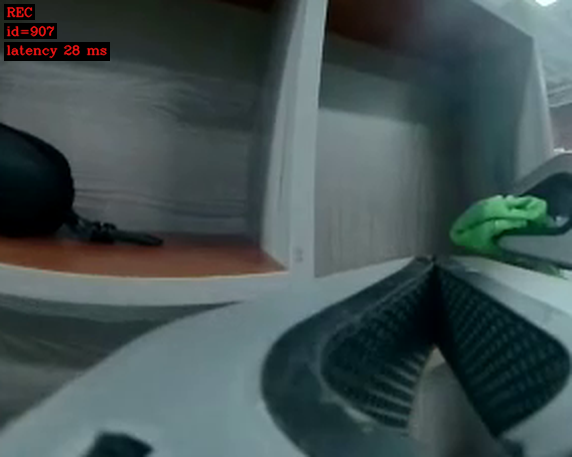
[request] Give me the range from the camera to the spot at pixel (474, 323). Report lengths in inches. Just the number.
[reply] 3.4
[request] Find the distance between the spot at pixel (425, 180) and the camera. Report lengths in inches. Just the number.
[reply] 12.8
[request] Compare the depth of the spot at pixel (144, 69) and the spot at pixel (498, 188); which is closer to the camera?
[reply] spot at pixel (144, 69)
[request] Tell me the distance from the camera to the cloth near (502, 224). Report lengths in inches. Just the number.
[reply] 8.5
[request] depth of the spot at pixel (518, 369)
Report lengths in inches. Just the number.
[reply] 2.7
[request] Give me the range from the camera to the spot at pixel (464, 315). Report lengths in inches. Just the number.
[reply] 3.6
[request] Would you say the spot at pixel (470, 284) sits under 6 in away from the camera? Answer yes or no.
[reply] yes
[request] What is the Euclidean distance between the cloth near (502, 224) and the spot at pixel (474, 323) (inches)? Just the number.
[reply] 6.9
